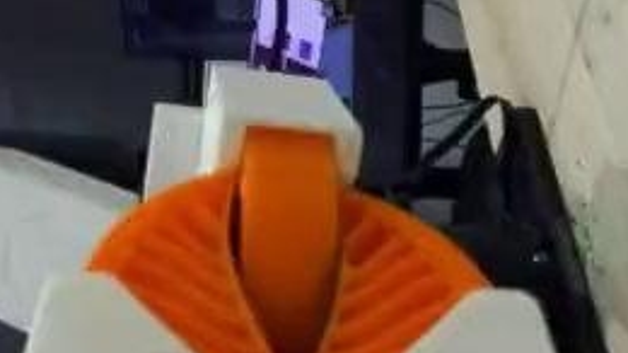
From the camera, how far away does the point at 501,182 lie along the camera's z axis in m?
0.493

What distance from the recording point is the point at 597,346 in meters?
0.390

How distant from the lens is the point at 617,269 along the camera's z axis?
1.264 ft

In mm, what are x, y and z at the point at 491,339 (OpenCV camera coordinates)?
(30, 27, 152)

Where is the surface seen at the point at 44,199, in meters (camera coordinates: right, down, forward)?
(-0.095, 0.008, 0.307)

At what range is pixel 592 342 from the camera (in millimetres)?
392

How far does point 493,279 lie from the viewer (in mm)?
418

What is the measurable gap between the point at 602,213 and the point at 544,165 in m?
0.061

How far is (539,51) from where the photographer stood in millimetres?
484

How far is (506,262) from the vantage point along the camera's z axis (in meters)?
0.419

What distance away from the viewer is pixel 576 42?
1.427 ft

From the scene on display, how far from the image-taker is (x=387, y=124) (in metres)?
0.867

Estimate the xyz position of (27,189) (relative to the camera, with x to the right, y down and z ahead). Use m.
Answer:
(-0.101, 0.005, 0.309)
